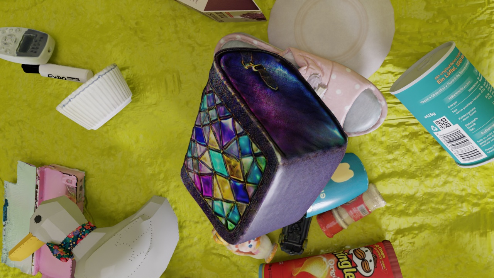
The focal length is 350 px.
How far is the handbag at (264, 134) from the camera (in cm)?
48.3
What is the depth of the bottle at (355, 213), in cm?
56.7
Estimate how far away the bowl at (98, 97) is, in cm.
56.8
